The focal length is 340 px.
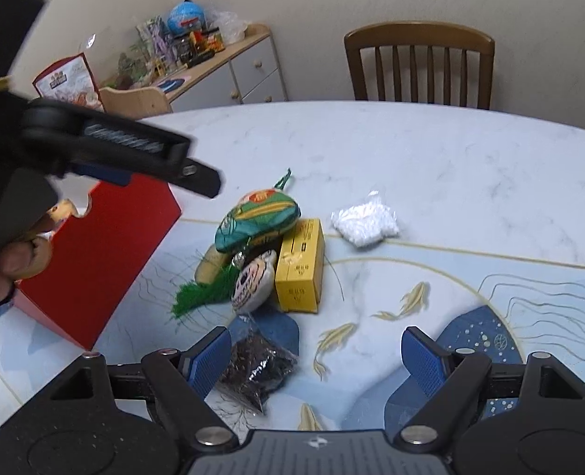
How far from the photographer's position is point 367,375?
22.3cm

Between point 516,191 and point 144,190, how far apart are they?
401 millimetres

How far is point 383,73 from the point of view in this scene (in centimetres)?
99.3

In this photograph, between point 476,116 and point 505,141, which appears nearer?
point 505,141

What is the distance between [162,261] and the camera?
36.3 centimetres

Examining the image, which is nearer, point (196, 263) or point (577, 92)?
point (196, 263)

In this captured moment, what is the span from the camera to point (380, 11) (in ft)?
3.011

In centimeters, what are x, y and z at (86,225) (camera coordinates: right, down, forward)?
(-19.4, -1.3, 28.7)

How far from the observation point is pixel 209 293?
0.298 m

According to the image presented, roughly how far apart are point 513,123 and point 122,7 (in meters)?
1.141

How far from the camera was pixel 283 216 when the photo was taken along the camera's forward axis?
11.00 inches

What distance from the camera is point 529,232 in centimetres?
27.4

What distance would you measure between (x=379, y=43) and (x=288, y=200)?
0.863m

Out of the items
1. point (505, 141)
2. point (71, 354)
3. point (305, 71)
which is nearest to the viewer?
point (71, 354)

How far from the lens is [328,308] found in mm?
271

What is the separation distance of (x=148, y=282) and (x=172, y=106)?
0.546 meters

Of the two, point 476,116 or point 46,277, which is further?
point 476,116

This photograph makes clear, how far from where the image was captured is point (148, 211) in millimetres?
366

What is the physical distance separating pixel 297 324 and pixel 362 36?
3.068ft

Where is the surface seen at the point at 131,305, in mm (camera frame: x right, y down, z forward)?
(-167, 68, 329)

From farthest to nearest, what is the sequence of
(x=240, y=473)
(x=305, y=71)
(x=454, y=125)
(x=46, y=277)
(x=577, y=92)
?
1. (x=305, y=71)
2. (x=577, y=92)
3. (x=454, y=125)
4. (x=46, y=277)
5. (x=240, y=473)

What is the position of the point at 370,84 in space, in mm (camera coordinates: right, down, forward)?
(243, -493, 1028)

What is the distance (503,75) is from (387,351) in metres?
1.085
